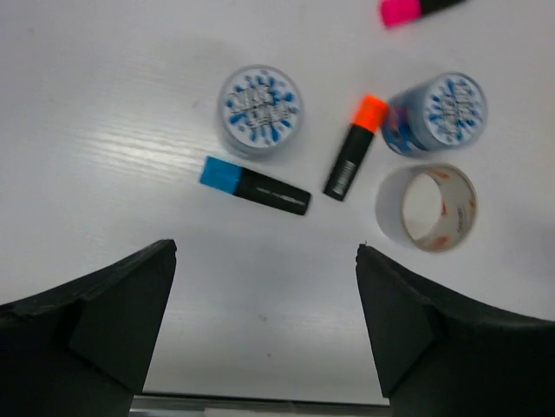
(1) From the image, estimate how long the orange highlighter near 370,115 really is. Measure in cm.
Solution: 10 cm
(2) How far into the scene is the pink highlighter near 397,12, counting from the camera (cm)?
Solution: 33 cm
(3) Depth estimate for the orange highlighter near 370,115, please. Measure in cm.
Solution: 33 cm
(4) Check whether the orange highlighter near 370,115 measures more than 1.3 cm from side to side.
Solution: yes
(5) Estimate the true distance between the orange highlighter near 370,115 and the pink highlighter near 397,12. Measure in cm.
Solution: 10 cm
